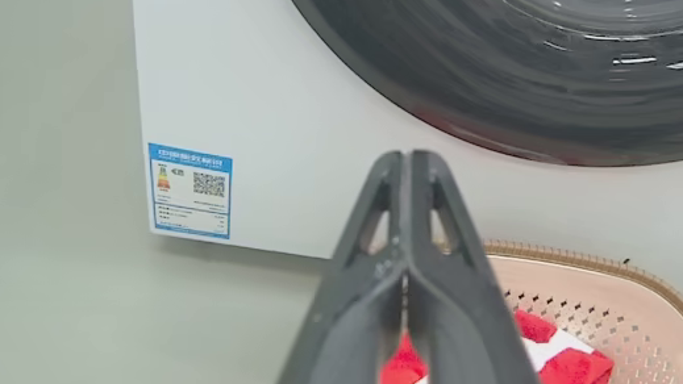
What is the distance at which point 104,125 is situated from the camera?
0.728 metres

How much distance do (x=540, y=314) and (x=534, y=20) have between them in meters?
0.263

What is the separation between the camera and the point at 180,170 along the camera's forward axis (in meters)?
0.553

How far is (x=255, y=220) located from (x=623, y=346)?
34.0cm

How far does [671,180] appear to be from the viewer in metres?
0.511

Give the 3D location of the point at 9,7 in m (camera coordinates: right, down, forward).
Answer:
(-0.421, -0.238, 0.834)

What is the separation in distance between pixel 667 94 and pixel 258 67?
0.972 feet

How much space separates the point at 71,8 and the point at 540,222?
2.184 feet

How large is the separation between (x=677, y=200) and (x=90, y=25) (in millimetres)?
724

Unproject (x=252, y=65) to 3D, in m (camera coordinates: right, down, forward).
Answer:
(-0.063, -0.093, 0.466)

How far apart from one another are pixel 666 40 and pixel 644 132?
70 mm

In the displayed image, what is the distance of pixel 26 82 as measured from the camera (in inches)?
29.50

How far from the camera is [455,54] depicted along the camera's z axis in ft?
1.390

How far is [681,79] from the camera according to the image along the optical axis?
1.410 ft

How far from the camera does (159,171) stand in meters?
0.555

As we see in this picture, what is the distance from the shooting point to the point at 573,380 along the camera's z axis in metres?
0.497

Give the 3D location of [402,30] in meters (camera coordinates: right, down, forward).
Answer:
(0.041, -0.107, 0.415)

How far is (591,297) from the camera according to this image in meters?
0.528
